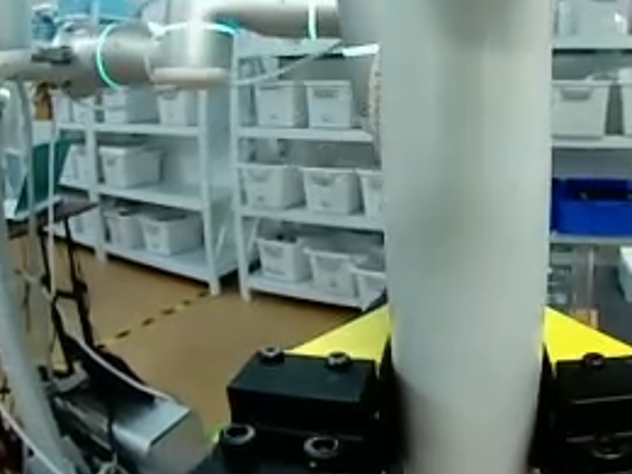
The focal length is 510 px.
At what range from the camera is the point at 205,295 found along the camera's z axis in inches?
119.50

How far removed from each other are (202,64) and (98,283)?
9.219ft

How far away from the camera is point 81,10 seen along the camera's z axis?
3161mm

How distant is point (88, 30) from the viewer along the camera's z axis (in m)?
0.924

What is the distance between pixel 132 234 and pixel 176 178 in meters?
0.538

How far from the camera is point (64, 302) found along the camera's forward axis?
2840 millimetres

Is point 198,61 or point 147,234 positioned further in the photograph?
point 147,234

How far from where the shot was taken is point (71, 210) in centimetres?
175.2

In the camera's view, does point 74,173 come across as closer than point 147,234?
No

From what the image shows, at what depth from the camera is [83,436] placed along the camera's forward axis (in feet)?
4.086

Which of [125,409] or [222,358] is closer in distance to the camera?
[125,409]

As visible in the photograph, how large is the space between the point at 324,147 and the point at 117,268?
1760mm

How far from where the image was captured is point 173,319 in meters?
2.718

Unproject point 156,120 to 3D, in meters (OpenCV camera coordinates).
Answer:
(-1.116, -0.725, 3.347)

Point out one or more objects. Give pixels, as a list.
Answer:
- pipette [467, 164]

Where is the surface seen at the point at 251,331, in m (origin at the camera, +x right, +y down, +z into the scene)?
(-0.341, 0.481, 2.575)

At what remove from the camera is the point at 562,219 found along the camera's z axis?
1.927m

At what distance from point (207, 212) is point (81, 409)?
1.783 meters
